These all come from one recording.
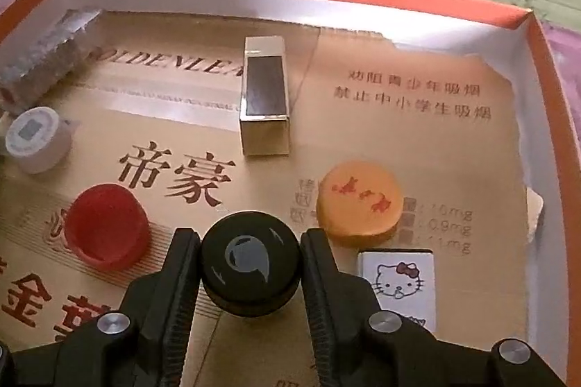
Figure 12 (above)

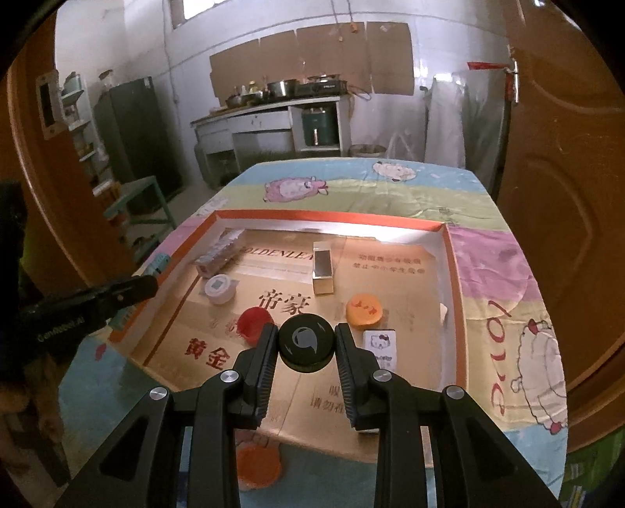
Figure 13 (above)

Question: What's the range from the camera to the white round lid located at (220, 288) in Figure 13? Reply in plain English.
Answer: It's roughly 22.3 centimetres from the lens.

